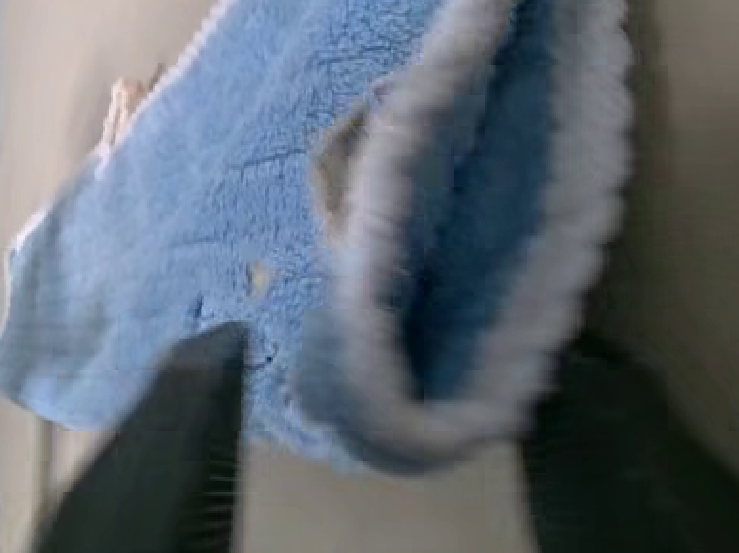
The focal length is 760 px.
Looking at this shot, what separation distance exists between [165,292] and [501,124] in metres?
0.120

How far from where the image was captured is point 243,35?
0.153 metres

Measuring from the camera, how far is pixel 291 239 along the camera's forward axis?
0.123 meters

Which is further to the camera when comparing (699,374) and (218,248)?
(218,248)

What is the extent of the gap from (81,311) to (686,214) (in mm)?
219

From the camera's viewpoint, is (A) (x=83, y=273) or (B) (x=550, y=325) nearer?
(B) (x=550, y=325)

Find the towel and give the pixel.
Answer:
(321, 182)

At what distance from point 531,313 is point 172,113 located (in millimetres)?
136

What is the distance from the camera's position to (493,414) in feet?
0.242

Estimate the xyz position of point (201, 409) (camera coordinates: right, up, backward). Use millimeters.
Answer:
(-16, -13, -70)

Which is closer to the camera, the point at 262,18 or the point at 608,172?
the point at 608,172

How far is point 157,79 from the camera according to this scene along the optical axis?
0.736ft

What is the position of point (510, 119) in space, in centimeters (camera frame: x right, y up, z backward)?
(1.5, 1.7, -8.1)

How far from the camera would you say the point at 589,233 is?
0.077 meters

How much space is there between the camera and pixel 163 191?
7.42 inches

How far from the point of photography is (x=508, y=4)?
80 mm

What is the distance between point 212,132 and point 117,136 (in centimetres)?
9.0

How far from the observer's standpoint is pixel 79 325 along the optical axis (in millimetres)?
254
